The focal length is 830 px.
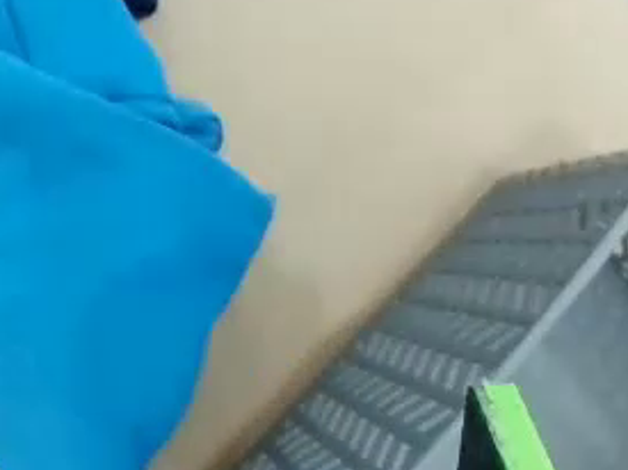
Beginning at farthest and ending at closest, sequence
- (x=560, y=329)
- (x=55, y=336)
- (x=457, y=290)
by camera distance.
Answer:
(x=560, y=329), (x=457, y=290), (x=55, y=336)

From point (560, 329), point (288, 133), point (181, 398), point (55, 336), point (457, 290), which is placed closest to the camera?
point (55, 336)

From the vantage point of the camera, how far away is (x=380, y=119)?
0.36m

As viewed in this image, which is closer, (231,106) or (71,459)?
(71,459)

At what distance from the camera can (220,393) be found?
337mm

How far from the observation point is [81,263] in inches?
9.11

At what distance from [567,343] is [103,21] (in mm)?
270

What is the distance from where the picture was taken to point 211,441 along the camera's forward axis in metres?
0.34

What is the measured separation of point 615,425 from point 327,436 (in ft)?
0.60

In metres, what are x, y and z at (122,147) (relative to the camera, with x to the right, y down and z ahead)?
(-0.051, -0.024, 0.218)

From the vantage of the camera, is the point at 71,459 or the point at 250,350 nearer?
the point at 71,459

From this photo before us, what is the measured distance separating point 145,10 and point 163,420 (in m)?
0.15

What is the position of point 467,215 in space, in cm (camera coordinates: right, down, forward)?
(6.8, -0.9, 36.9)

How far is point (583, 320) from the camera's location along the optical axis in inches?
15.33

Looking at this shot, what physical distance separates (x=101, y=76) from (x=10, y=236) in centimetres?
5.1

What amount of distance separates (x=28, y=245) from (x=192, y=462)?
147mm

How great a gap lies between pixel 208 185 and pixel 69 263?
0.05 metres

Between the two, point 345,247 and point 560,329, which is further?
point 560,329

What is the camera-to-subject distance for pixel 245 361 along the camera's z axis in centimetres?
34.0

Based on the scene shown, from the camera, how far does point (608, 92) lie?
1.293 feet

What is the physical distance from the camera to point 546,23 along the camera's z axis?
1.252ft

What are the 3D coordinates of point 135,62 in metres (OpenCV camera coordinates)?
(-0.049, -0.048, 0.223)

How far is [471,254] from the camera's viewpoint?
0.33 meters
